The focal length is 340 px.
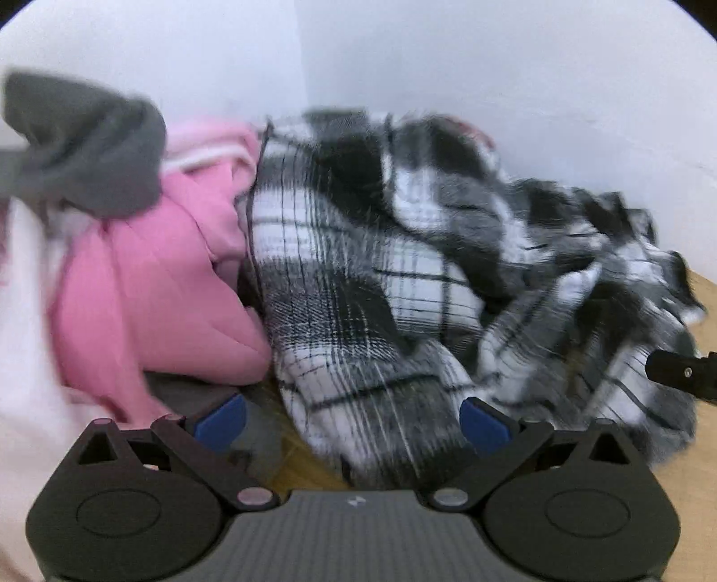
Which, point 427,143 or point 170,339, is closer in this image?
point 170,339

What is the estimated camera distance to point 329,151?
10.02 inches

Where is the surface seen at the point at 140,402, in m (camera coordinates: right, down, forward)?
(-0.111, 0.045, 0.139)

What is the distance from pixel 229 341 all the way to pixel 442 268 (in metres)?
0.16

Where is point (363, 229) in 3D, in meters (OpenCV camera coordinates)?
(0.001, -0.060, 0.241)

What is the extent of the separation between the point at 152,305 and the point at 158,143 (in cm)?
9.8

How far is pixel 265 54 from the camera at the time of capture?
0.41 m

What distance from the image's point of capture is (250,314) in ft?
0.71

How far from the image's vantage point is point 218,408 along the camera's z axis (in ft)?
0.35

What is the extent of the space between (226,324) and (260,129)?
0.602 ft

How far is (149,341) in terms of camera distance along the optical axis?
156 millimetres

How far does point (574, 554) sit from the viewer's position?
36mm

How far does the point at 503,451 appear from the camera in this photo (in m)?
0.07

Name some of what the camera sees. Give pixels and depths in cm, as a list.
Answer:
- plaid shirt (381,268): 24.0 cm
- pink garment (179,278): 17.9 cm

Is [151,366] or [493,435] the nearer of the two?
[493,435]

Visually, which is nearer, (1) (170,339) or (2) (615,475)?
(2) (615,475)

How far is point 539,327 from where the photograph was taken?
0.27 meters

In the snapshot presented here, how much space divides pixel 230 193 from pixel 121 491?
8.30 inches
